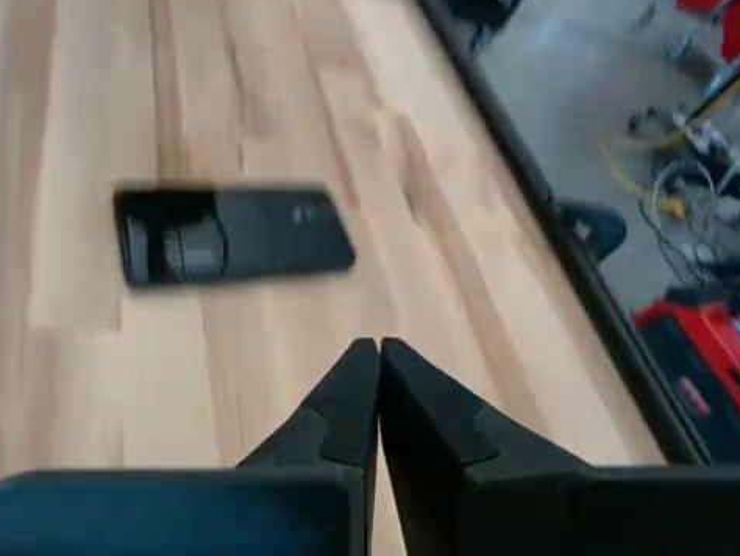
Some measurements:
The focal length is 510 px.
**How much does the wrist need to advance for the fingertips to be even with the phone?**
22cm.

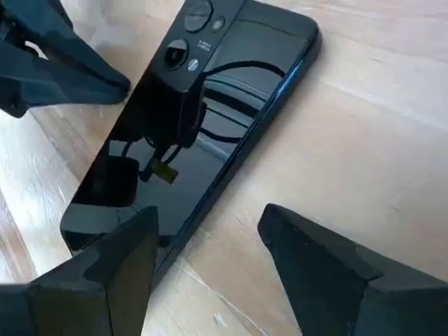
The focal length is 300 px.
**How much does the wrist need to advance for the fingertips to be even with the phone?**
4cm.

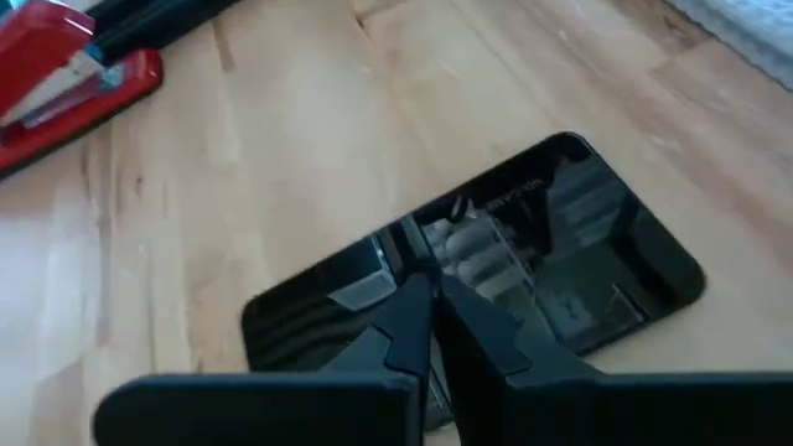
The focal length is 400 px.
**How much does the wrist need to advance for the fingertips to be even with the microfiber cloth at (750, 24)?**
8cm.

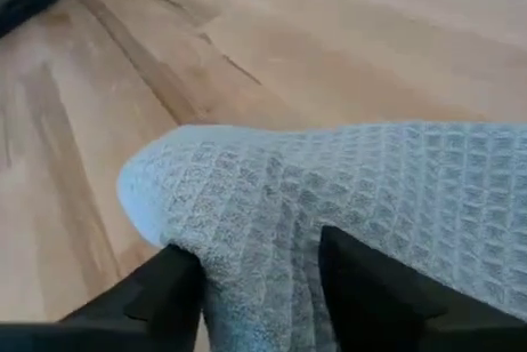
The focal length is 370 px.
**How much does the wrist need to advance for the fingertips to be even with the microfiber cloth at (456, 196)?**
2cm.

